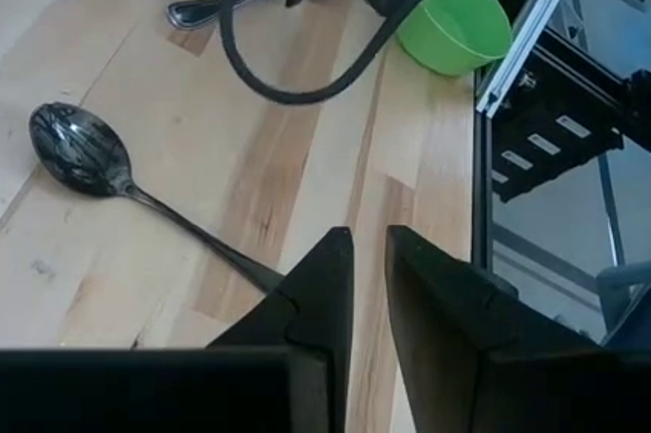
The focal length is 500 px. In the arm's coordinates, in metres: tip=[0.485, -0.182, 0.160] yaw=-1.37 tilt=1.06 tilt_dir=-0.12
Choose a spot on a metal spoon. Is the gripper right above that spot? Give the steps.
Metal spoon: pixel (78, 147)
Going straight down, the gripper lands at: (175, 385)
Offset right in the image ≈ -0.070 m
Offset up in the image ≈ 0.094 m
Image right, in the arm's axes = (cos(yaw), sin(yaw)) = (cos(-1.37), sin(-1.37)) = (0.199, -0.980)
Image up, in the arm's axes = (-sin(yaw), cos(yaw)) = (0.980, 0.199)
Move = offset right × image right + offset up × image up = -0.070 × (0.199, -0.980) + 0.094 × (0.980, 0.199) = (0.078, 0.087) m
New position = tip + move = (0.485, -0.182) + (0.078, 0.087) = (0.563, -0.095) m
Distance to move = √(0.078² + 0.087²) = 0.117 m
Lined up (within 0.02 m)? 0.117 ≥ 0.02, so no
